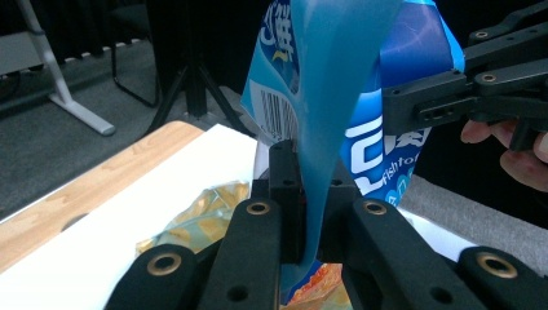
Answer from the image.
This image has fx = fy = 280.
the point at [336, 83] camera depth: 0.057 m
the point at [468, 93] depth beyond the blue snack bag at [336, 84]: 0.066 m
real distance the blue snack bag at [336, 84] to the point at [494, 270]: 0.049 m
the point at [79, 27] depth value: 1.817 m
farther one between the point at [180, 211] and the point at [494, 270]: The point at [180, 211]
